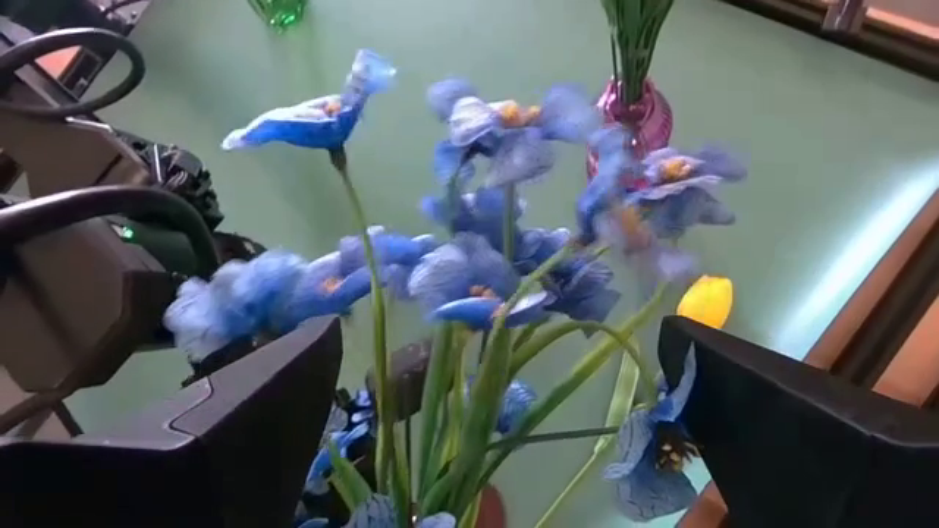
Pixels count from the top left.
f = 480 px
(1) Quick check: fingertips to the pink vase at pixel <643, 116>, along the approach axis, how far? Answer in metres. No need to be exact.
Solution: approx. 0.23 m
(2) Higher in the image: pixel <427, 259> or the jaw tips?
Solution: pixel <427, 259>
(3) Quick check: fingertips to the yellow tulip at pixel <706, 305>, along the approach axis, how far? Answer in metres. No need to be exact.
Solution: approx. 0.22 m
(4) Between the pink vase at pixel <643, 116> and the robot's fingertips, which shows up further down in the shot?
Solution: the robot's fingertips
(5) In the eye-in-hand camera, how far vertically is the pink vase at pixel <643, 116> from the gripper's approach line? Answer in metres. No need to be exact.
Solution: up: 0.03 m
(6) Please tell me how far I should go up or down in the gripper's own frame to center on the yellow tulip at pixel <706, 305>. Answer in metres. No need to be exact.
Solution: down: 0.10 m
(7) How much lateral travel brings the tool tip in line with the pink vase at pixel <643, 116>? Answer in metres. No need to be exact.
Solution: right: 0.11 m
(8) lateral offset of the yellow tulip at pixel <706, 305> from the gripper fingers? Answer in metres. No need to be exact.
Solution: right: 0.17 m
